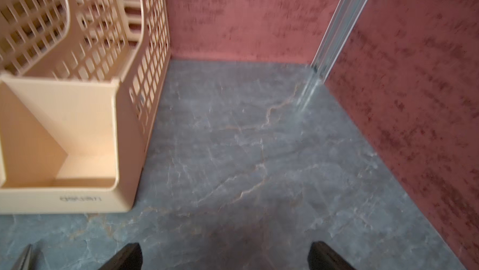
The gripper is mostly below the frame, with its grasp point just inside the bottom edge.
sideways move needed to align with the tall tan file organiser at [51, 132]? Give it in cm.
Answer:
Left: 16.1 centimeters
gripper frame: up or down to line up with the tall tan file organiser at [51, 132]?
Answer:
Up
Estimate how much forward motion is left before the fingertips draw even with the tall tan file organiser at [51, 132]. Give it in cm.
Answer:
About 9.5 centimeters
